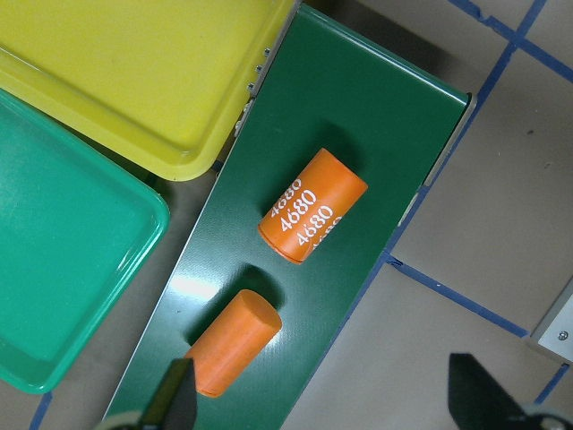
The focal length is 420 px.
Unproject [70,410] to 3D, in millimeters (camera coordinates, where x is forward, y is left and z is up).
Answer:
(455, 240, -215)

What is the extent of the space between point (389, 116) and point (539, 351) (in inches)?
12.68

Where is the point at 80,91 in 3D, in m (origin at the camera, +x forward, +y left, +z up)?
(0.382, 0.191, 0.113)

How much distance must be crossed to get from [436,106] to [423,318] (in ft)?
0.744

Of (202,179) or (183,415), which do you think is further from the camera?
(202,179)

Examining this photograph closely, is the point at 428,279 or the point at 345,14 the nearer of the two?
the point at 345,14

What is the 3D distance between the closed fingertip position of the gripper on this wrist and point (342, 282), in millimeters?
198

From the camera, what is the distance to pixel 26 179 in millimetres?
399

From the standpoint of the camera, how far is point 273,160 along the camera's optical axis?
1.099 ft

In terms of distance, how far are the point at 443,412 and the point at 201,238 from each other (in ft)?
1.110

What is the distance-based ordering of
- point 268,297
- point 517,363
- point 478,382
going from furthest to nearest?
point 517,363
point 268,297
point 478,382

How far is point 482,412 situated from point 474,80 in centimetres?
34.8

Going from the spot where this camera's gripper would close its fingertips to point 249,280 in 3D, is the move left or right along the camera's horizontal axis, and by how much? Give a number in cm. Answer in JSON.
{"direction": "left", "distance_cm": 4.5}

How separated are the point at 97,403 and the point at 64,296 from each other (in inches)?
5.06

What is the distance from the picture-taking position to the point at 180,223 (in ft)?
1.359

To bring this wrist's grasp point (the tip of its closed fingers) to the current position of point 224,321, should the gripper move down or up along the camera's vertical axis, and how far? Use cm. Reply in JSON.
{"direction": "down", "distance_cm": 2.8}

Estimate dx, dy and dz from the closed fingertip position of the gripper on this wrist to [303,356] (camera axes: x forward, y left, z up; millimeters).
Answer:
(210, -1, -68)

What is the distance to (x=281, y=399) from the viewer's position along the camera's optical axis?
378 mm

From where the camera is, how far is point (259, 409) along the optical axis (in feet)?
1.248

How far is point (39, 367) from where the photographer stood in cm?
43.3

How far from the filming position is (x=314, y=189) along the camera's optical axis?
30.3 centimetres

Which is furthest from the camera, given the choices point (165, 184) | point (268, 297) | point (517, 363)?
point (517, 363)

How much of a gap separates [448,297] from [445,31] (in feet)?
0.857

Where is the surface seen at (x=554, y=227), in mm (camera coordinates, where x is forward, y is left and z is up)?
(422, -271, -12)

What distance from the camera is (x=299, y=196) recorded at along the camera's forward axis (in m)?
0.308

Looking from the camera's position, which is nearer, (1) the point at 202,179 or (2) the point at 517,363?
(1) the point at 202,179

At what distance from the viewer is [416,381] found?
1.494ft
